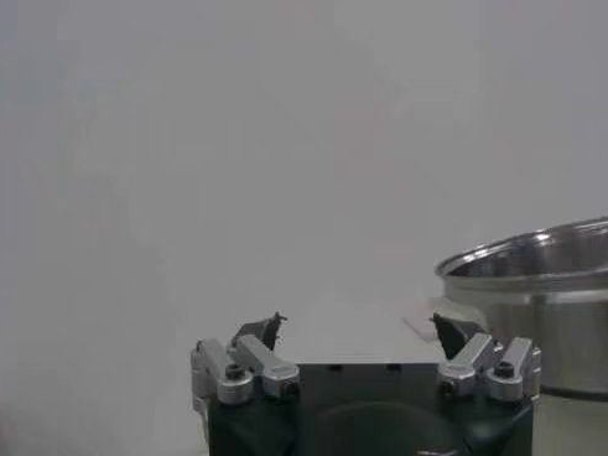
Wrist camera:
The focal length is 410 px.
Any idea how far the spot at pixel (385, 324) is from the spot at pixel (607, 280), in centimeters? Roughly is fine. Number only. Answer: 39
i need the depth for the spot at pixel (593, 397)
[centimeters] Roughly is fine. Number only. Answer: 21
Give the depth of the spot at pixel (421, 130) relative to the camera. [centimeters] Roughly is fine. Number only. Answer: 55
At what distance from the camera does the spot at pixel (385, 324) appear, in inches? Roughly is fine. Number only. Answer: 22
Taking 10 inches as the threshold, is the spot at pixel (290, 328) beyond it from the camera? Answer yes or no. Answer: Yes.
